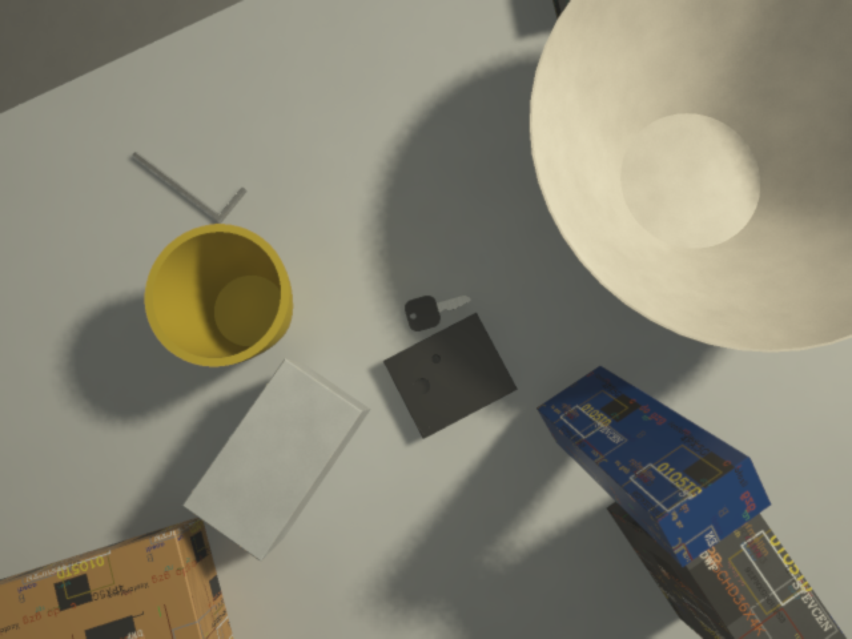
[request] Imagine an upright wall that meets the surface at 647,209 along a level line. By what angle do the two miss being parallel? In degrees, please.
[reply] Around 90 deg.
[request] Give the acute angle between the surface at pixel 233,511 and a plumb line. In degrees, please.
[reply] Around 90 deg.
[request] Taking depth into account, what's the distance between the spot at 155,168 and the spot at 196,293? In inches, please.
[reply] Around 4 inches.
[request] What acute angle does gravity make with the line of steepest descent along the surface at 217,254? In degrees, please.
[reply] Around 10 deg.
